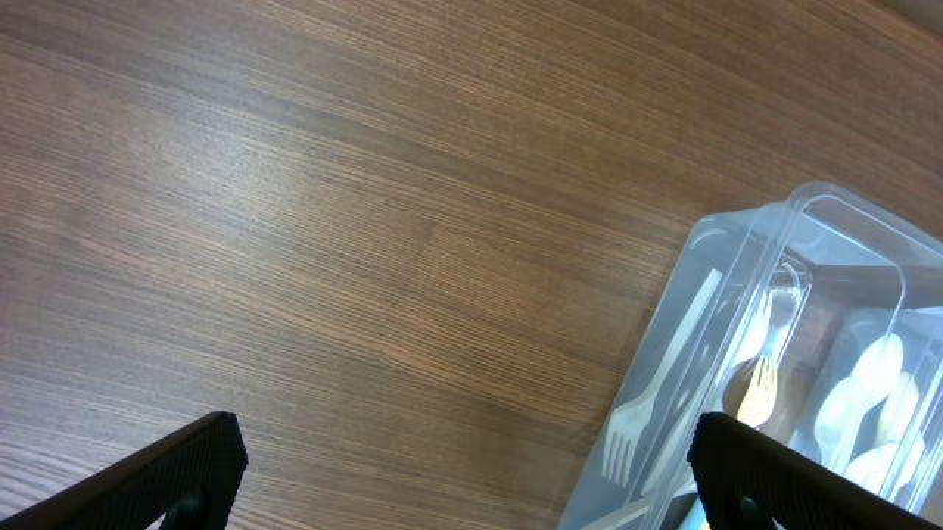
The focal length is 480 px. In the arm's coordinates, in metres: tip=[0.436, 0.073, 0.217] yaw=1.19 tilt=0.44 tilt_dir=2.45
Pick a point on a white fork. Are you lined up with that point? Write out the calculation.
White fork: pixel (629, 417)
Going straight down, the gripper lands at: (422, 303)
Offset right in the picture ≈ 0.151 m
Offset up in the picture ≈ -0.085 m
Picture right, in the arm's axes = (cos(yaw), sin(yaw)) = (cos(1.19), sin(1.19)) = (0.372, 0.928)
Picture up, in the arm's axes = (-sin(yaw), cos(yaw)) = (-0.928, 0.372)
Move = offset right × picture right + offset up × picture up = 0.151 × (0.372, 0.928) + (-0.085) × (-0.928, 0.372) = (0.135, 0.109) m
Goal = tip + move = (0.436, 0.073) + (0.135, 0.109) = (0.571, 0.182) m
Length of the move = √(0.135² + 0.109²) = 0.174 m
Lined up (within 0.02 m)? 0.174 ≥ 0.02, so no
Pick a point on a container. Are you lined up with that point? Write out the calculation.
Container: pixel (803, 287)
Going straight down, the gripper lands at: (422, 303)
Offset right in the picture ≈ 0.287 m
Offset up in the picture ≈ 0.009 m
Picture right, in the arm's axes = (cos(yaw), sin(yaw)) = (cos(1.19), sin(1.19)) = (0.372, 0.928)
Picture up, in the arm's axes = (-sin(yaw), cos(yaw)) = (-0.928, 0.372)
Move = offset right × picture right + offset up × picture up = 0.287 × (0.372, 0.928) + 0.009 × (-0.928, 0.372) = (0.098, 0.270) m
Goal = tip + move = (0.436, 0.073) + (0.098, 0.270) = (0.534, 0.343) m
Length of the move = √(0.098² + 0.270²) = 0.287 m
Lined up (within 0.02 m)? 0.287 ≥ 0.02, so no
